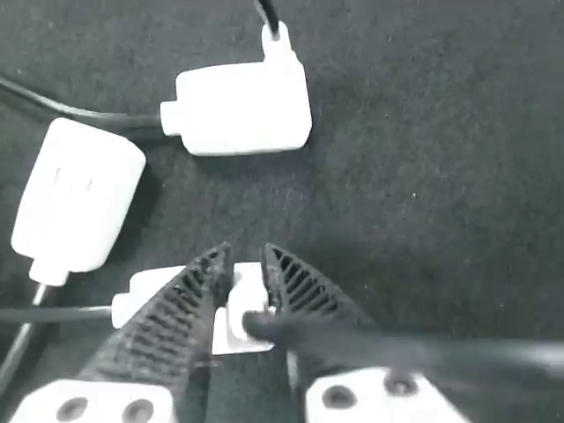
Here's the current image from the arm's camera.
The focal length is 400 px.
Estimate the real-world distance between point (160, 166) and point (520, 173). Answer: 15.0 centimeters
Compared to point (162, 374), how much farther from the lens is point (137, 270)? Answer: 7.2 centimeters
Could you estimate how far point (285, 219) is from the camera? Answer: 16.0 centimeters
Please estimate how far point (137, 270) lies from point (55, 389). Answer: 8.1 centimeters
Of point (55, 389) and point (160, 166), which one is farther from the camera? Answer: point (160, 166)
